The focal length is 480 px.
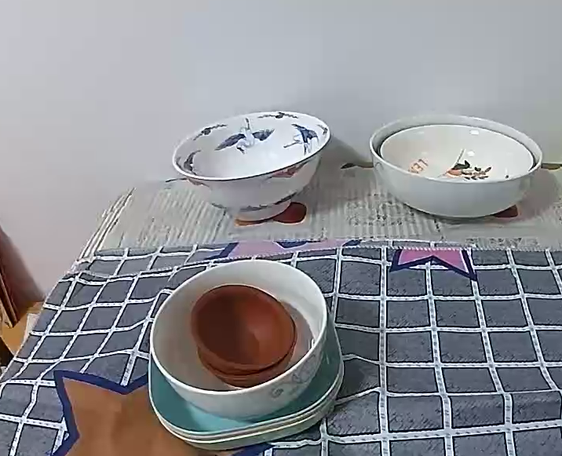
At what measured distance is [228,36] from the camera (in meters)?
0.594

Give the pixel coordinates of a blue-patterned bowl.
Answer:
[250,163]

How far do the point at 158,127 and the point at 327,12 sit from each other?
0.273m

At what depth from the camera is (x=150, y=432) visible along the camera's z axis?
0.327 m

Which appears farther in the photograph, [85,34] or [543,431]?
[85,34]

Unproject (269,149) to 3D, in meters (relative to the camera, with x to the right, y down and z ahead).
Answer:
(-0.017, -0.102, 0.630)

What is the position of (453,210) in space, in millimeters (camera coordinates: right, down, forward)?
(175, -21, 478)

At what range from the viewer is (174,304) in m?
0.347

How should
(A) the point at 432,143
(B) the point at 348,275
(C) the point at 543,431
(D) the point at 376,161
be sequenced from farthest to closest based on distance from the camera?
1. (A) the point at 432,143
2. (D) the point at 376,161
3. (B) the point at 348,275
4. (C) the point at 543,431

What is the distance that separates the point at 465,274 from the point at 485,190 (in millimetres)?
90

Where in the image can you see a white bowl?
[291,386]

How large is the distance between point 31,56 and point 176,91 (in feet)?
0.798

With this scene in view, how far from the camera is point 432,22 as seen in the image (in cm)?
55.3

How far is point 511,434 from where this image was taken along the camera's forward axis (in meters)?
0.276

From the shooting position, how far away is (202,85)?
2.065ft

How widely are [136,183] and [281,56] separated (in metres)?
0.279

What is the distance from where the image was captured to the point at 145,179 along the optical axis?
2.310ft

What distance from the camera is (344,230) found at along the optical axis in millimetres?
520

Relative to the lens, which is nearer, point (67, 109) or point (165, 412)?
point (165, 412)
